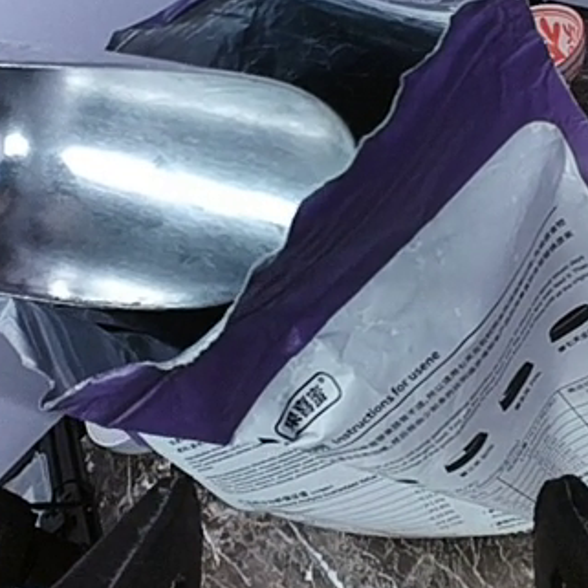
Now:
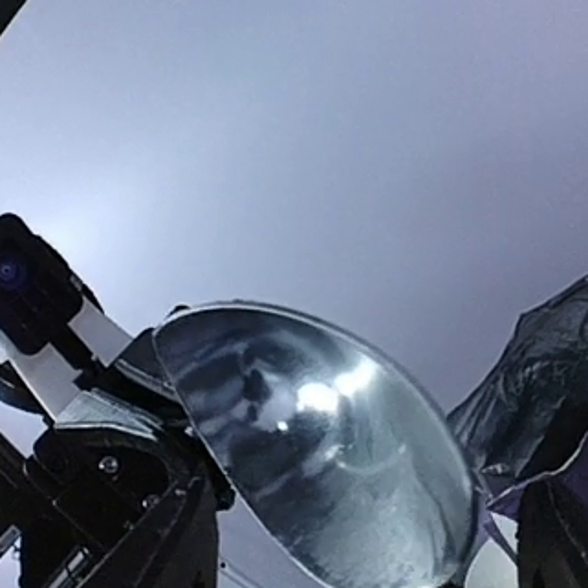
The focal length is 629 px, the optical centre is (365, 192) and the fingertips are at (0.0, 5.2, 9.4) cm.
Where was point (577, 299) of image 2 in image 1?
[211, 12]
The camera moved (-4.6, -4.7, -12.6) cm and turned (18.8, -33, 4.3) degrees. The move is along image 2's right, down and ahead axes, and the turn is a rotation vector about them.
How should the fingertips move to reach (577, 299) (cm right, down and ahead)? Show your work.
Match in image 1: (211, 12)
Lens distortion: too large to triangulate
Estimated depth ≈ 32.8 cm
Right of the camera ≈ 11.7 cm
Down from the camera ≈ 5.9 cm
Offset = (right, down, depth) - fingertips = (11.7, 5.9, 32.8) - (0.0, 5.2, 9.4) = (11.7, 0.7, 23.4) cm
Is that point where the fingertips would close? no
